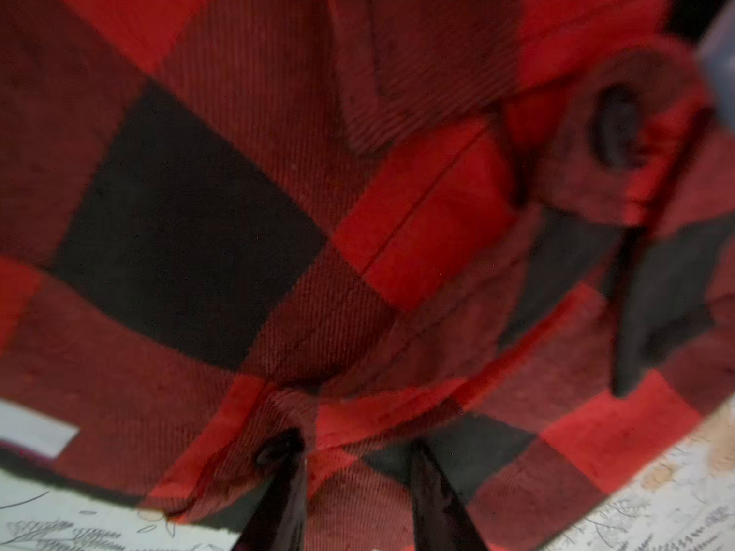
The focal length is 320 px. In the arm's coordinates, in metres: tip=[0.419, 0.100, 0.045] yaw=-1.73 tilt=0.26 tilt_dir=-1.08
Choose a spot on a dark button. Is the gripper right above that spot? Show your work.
Dark button: at (616, 127)
Spot straight below the gripper: (361, 455)
Offset right in the image ~ 0.045 m
Offset up in the image ~ 0.082 m
Image right, in the arm's axes = (cos(yaw), sin(yaw)) = (cos(-1.73), sin(-1.73)) = (-0.159, -0.987)
Image up, in the arm's axes = (-sin(yaw), cos(yaw)) = (0.987, -0.159)
Move = offset right * image right + offset up * image up = 0.045 * (-0.159, -0.987) + 0.082 * (0.987, -0.159) = (0.074, -0.057) m
Target = tip + move = (0.419, 0.100) + (0.074, -0.057) = (0.493, 0.043) m
Distance to move = sqrt(0.074**2 + (-0.057)**2) = 0.093 m
Lined up (within 0.02 m)? 0.093 >= 0.02, so no
